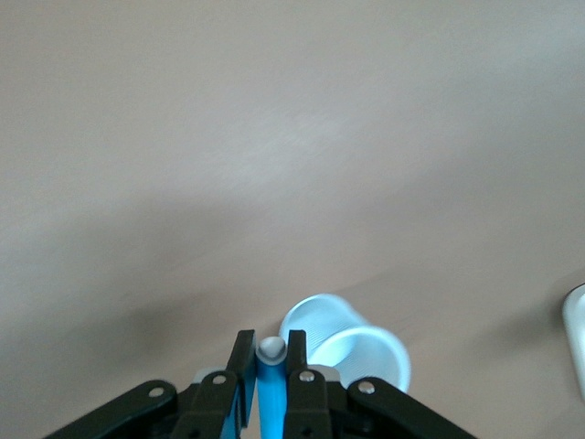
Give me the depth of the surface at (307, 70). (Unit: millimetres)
approximately 346 mm
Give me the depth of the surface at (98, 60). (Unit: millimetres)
approximately 309 mm
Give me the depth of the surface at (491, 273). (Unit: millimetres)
approximately 409 mm
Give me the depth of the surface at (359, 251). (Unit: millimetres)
approximately 373 mm
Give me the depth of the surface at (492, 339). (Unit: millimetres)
approximately 417 mm
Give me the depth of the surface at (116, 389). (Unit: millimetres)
approximately 336 mm
